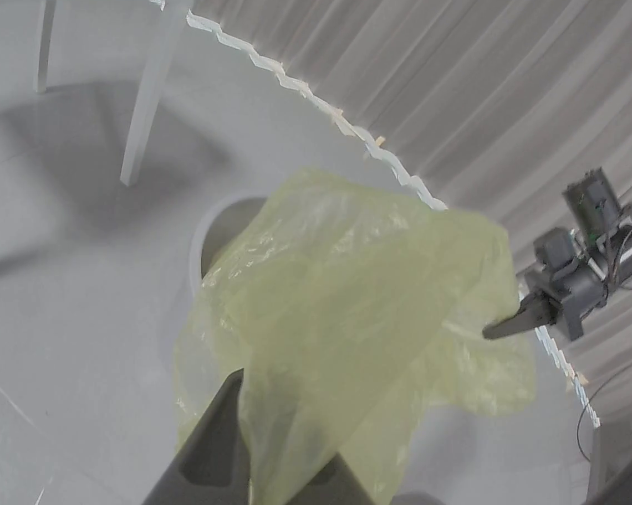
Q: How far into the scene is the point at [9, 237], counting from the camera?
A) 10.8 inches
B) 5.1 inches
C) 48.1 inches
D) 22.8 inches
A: A
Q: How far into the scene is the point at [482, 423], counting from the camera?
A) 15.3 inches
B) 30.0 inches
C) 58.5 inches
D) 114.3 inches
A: B
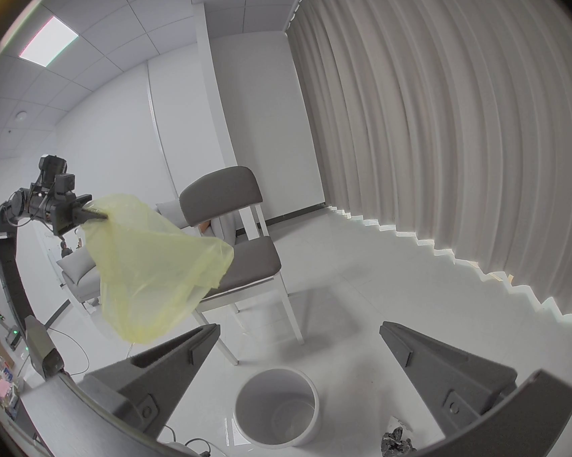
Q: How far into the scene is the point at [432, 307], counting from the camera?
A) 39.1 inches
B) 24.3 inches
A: B
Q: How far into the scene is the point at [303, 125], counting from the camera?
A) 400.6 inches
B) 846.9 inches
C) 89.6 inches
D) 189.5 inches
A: C
